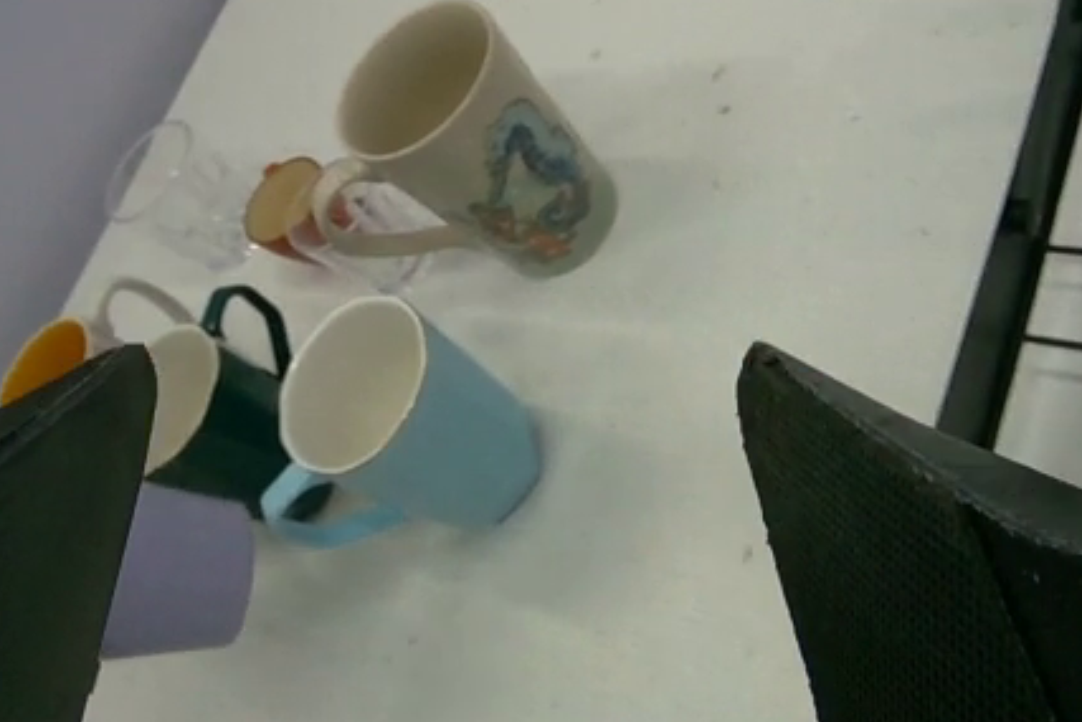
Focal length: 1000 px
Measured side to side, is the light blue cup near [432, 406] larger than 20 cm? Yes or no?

no

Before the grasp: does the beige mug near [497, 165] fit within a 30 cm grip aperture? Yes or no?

yes

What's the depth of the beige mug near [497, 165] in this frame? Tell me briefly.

Roughly 46.4 cm from the viewpoint.

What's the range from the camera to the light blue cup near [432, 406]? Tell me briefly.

40.8 cm from the camera.

